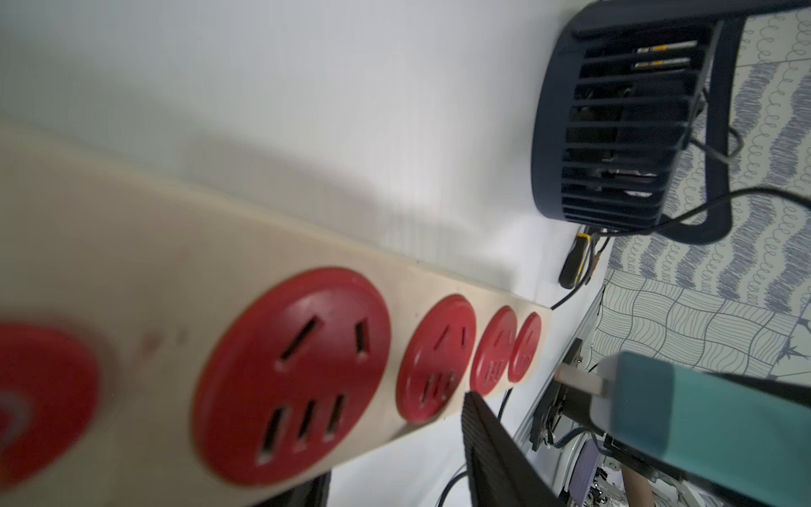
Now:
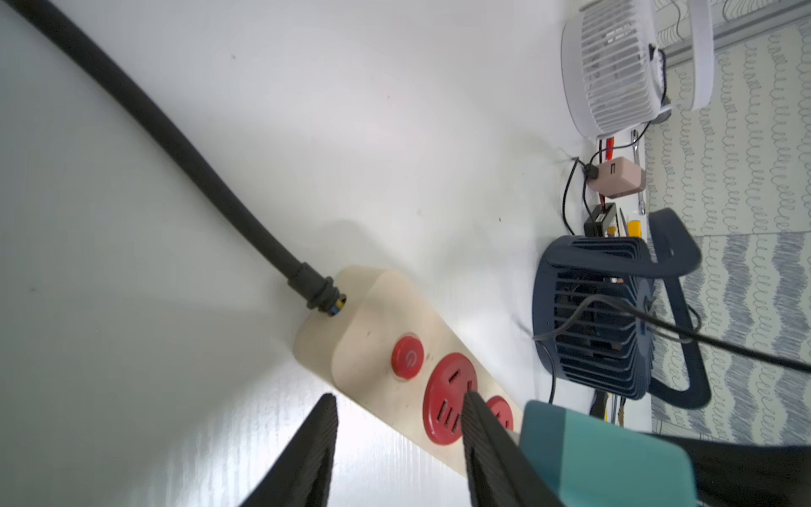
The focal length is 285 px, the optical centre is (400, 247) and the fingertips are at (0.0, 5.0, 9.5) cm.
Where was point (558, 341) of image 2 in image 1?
[565, 161]
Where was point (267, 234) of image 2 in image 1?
out of view
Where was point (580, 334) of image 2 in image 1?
[598, 143]
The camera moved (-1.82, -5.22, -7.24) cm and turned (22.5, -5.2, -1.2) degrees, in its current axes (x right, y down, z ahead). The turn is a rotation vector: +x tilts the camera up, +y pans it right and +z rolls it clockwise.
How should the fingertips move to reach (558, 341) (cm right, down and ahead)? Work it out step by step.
Same point in image 1: (565, 161)
Lens distortion: small, but non-square pixels can throw off triangulation
Estimated depth ≈ 23.5 cm
Right of the camera ≈ 13.1 cm
Down from the camera ≈ 7.3 cm
From the fingertips = (right, down, depth) - fingertips = (13.1, 7.3, 23.5) - (0.0, 5.0, 9.5) = (13.1, 2.3, 14.0) cm
Between the fingers? no
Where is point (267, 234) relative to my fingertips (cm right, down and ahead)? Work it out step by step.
Same point in image 1: out of view, so can't triangulate
Estimated depth ≈ 10.2 cm
Right of the camera = (x - centre x) · depth / focal length = (267 - 400) · 10.2 / 285 = -4.8 cm
Down from the camera = (y - centre y) · depth / focal length = (234 - 247) · 10.2 / 285 = -0.5 cm
From the fingertips = (right, down, depth) - fingertips = (-4.8, -0.5, 10.2) - (0.0, 5.0, 9.5) = (-4.8, -5.5, 0.7) cm
Between the fingers? no
